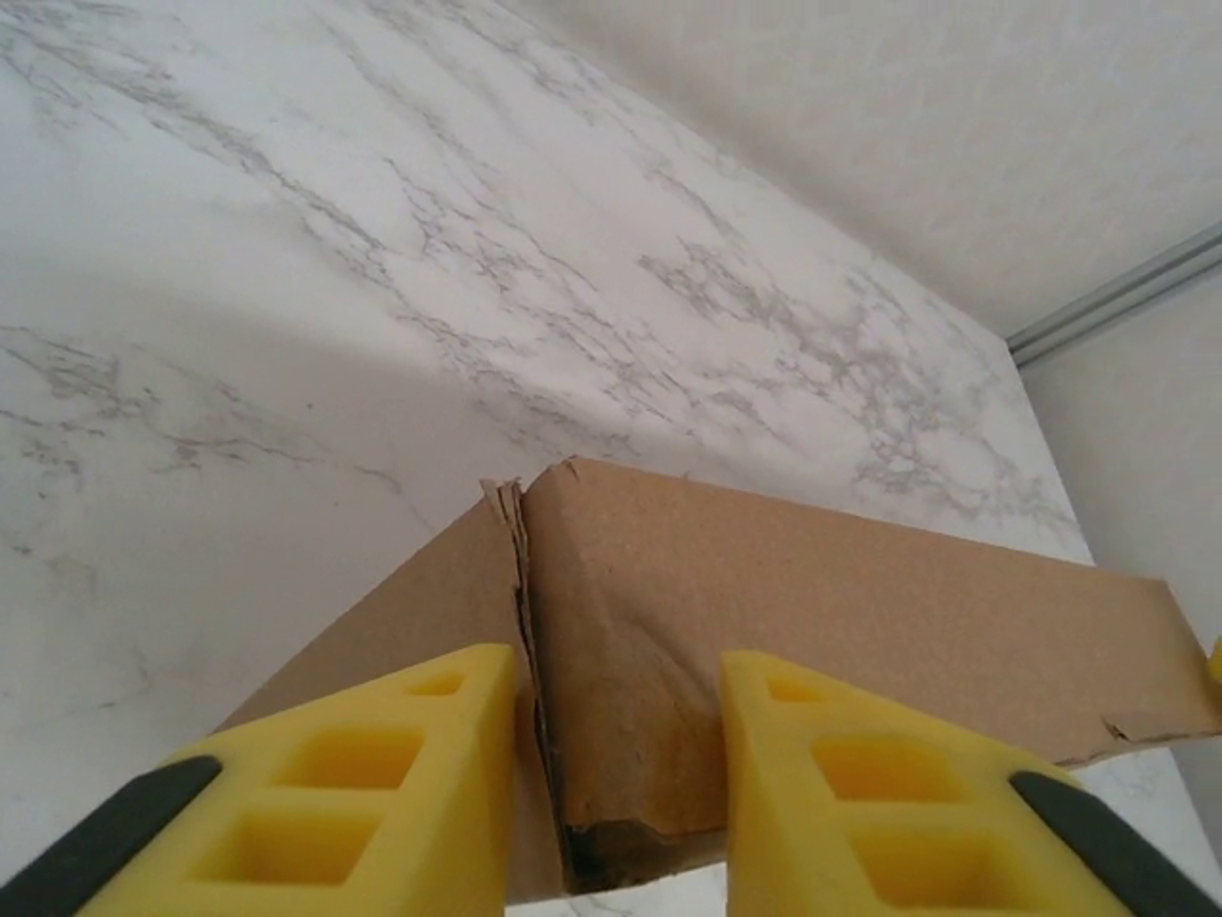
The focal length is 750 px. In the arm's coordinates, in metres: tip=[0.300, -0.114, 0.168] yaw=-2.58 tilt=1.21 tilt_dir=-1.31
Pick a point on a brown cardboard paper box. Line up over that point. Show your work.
Brown cardboard paper box: at (617, 574)
Spot straight below the gripper: (616, 688)
Error right in the picture ≈ -0.001 m
Error up in the picture ≈ 0.015 m
Picture right, in the arm's axes = (cos(yaw), sin(yaw)) = (cos(-2.58), sin(-2.58)) = (-0.846, -0.533)
Picture up, in the arm's axes = (-sin(yaw), cos(yaw)) = (0.533, -0.846)
Move = error right * picture right + error up * picture up = -0.001 * (-0.846, -0.533) + 0.015 * (0.533, -0.846) = (0.009, -0.012) m
Target = tip + move = (0.300, -0.114) + (0.009, -0.012) = (0.309, -0.126) m
Length of the move = sqrt(0.009^2 + (-0.012)^2) = 0.015 m
Lined up before the move (within 0.02 m)? 0.015 < 0.02, so yes
